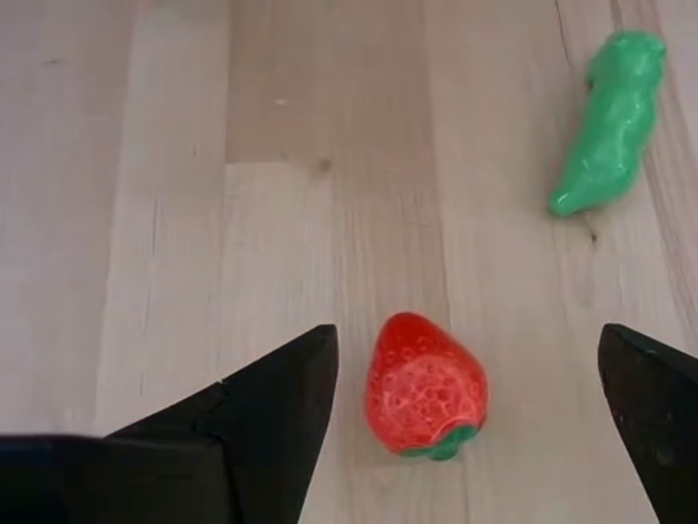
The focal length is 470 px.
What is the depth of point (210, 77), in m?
0.22
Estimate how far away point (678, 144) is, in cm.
22.0
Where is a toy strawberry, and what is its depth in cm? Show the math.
Position in the image: (425, 384)
Edge pixels: (418, 455), (436, 325)
Size in pixels = sqrt((436 - 418)^2 + (455 - 325)^2) = 131 px
Real size: about 4.1 cm
Depth = focal length * real size / size in pixels = 470 * 4.1 / 131 = 14.7 cm
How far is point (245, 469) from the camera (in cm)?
6.2
